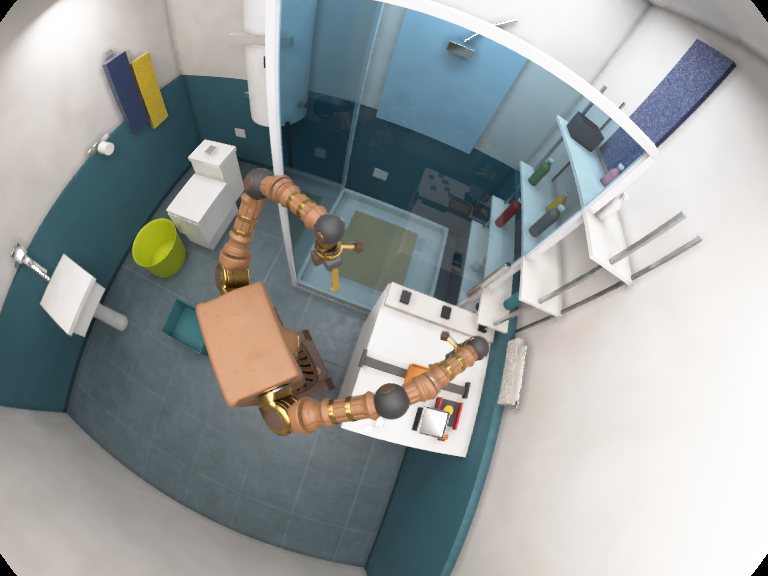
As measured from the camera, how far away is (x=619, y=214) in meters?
0.754

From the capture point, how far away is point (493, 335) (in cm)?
133.5

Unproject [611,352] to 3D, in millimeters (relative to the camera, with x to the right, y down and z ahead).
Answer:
(699, 198, 651)

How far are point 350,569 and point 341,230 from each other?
7.597ft

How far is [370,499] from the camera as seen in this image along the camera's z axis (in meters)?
1.644

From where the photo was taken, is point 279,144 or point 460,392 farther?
point 460,392

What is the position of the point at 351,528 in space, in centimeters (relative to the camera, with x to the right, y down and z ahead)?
(-23.8, 176.0, 152.1)

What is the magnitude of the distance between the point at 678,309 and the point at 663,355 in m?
0.128

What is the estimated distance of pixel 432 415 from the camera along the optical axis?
1.079 meters

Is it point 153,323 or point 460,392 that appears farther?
point 153,323

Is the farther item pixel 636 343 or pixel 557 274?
pixel 557 274

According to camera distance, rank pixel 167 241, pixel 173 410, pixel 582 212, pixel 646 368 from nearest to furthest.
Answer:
pixel 646 368 → pixel 582 212 → pixel 173 410 → pixel 167 241

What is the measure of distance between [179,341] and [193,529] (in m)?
1.357

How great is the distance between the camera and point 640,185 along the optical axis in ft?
2.147

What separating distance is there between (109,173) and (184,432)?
2.059 meters

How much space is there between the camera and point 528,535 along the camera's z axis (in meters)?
0.580

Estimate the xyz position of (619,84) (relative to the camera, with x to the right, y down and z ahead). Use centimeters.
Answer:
(113.2, -97.8, 75.0)

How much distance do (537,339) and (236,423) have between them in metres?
1.945

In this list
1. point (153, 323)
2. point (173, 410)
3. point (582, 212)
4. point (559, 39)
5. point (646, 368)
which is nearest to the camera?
point (646, 368)

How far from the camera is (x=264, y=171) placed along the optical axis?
69.3 centimetres

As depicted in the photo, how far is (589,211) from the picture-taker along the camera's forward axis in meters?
0.690

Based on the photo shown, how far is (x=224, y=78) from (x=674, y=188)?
110.18 inches

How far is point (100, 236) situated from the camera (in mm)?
1424
